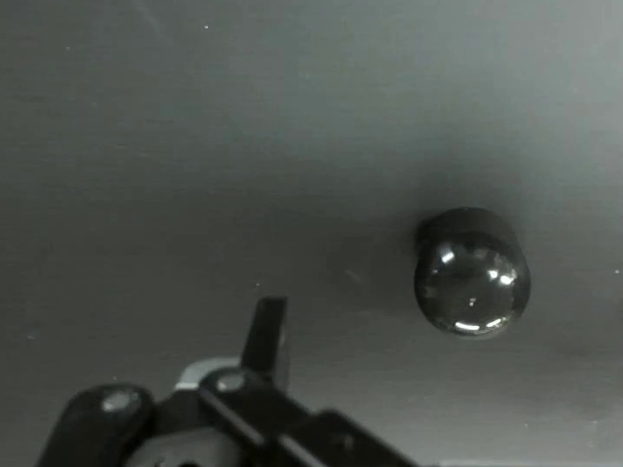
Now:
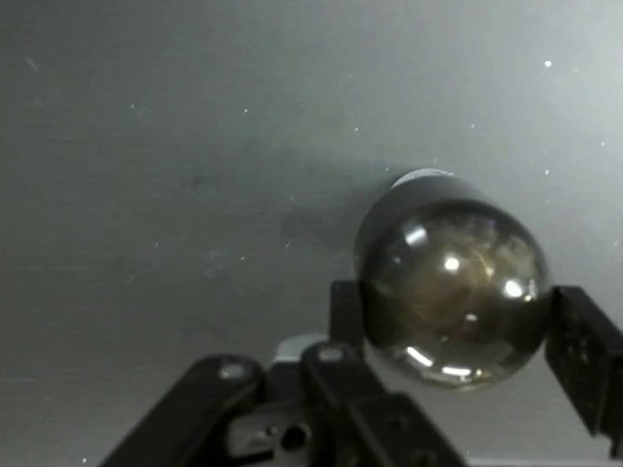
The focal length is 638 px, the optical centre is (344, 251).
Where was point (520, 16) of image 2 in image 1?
out of view
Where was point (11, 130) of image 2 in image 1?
[347, 341]
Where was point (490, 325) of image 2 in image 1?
moved
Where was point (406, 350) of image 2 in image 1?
moved
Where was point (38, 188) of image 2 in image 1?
[386, 391]
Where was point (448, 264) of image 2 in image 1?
moved
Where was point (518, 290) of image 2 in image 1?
moved
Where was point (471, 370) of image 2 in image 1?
moved
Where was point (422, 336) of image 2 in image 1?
moved
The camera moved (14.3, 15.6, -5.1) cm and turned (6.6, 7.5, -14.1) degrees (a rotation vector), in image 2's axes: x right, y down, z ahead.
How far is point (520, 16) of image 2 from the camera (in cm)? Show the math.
Same point in image 1: out of view, so can't triangulate
Depth by eye ≈ 35.0 cm
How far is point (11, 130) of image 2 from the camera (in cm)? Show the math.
Same point in image 1: (347, 341)
Lens distortion: small
With the camera's turn undone = (347, 341) rotated by (-6.6, -7.5, 14.1) degrees = (231, 406)
Parallax in y = 406 - 130 = 276 px
Pixels from centre = 406 - 251 = 155 px
Depth = (focal length × move down - pixels from centre × move ahead) / parallax = (638 × 15.6 - 155 × (-5.1)) / 276 = (9952.8 - (-790.5)) / 276 = 10743.3 / 276 = 38.9 cm
